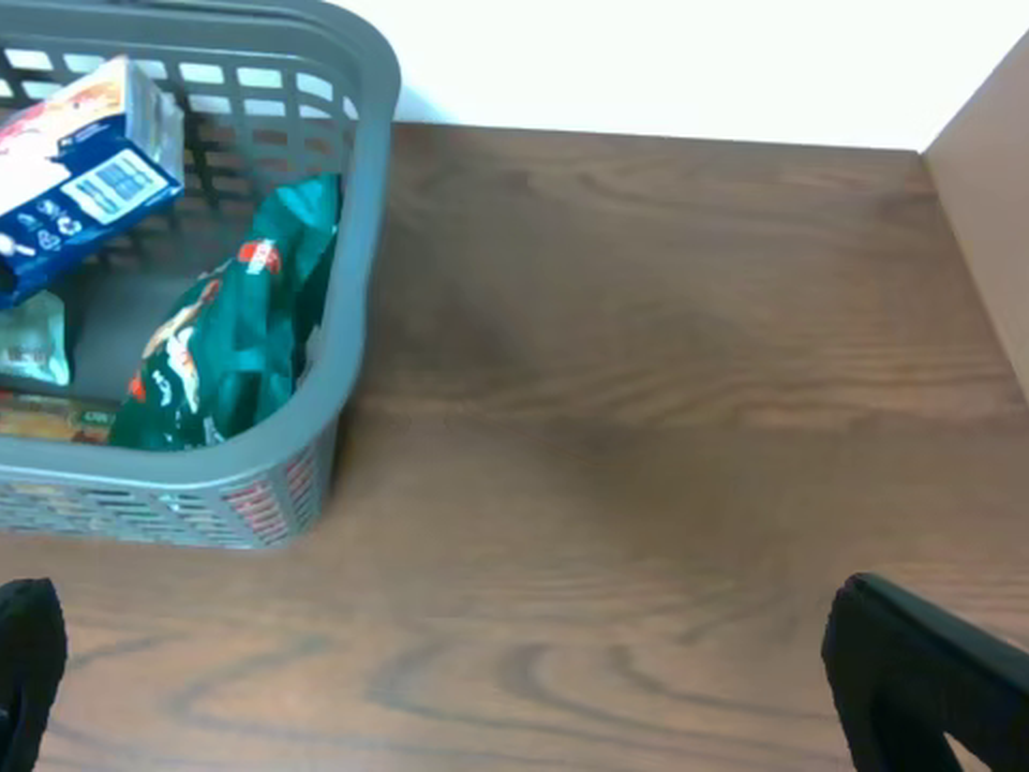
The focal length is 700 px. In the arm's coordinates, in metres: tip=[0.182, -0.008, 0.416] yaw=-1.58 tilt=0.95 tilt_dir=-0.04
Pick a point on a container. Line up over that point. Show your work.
Container: at (363, 129)
Where the gripper would land: (429, 752)
Error right in the image ~ -0.040 m
Error up in the image ~ 0.271 m
Image right, in the arm's axes = (cos(yaw), sin(yaw)) = (cos(-1.58), sin(-1.58)) = (-0.009, -1.000)
Image up, in the arm's axes = (-sin(yaw), cos(yaw)) = (1.000, -0.009)
Move = error right * image right + error up * image up = -0.040 * (-0.009, -1.000) + 0.271 * (1.000, -0.009) = (0.271, 0.038) m
Target = tip + move = (0.182, -0.008) + (0.271, 0.038) = (0.453, 0.030) m
Distance to move = sqrt(0.271**2 + 0.038**2) = 0.274 m
Already lined up (within 0.02 m)? 0.274 >= 0.02, so no
